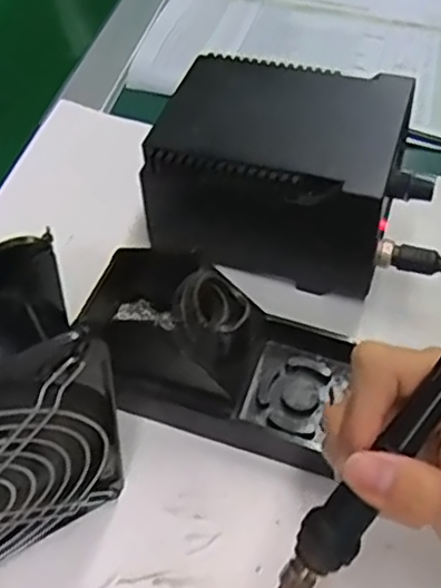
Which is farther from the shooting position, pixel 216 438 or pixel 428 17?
pixel 428 17

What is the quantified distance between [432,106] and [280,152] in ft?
0.697

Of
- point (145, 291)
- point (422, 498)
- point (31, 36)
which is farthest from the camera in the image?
point (31, 36)

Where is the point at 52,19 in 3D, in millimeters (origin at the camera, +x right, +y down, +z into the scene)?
(-325, -534, 1325)

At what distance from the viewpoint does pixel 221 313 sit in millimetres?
350

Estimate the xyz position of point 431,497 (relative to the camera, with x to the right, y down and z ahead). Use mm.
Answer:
(75, 71, 251)

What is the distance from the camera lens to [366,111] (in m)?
0.404

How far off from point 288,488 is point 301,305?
12.1 centimetres

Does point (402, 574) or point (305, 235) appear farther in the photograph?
point (305, 235)

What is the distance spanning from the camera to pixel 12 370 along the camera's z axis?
228mm

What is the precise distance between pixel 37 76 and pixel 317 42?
2.777ft

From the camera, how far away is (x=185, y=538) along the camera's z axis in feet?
1.121

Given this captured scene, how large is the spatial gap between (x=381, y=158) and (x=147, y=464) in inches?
7.96

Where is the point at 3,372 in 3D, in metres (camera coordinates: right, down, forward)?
(-0.070, 0.025, 0.227)

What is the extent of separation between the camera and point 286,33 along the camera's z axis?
0.602 metres

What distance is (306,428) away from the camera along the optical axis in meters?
0.370

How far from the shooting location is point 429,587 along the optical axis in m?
0.327

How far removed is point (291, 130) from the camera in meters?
0.396

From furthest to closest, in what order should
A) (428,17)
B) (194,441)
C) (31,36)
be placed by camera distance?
(31,36) > (428,17) > (194,441)

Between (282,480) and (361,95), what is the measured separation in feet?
0.746

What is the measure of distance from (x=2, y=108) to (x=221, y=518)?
110.6 cm

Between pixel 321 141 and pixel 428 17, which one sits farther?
pixel 428 17

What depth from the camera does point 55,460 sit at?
0.279 m
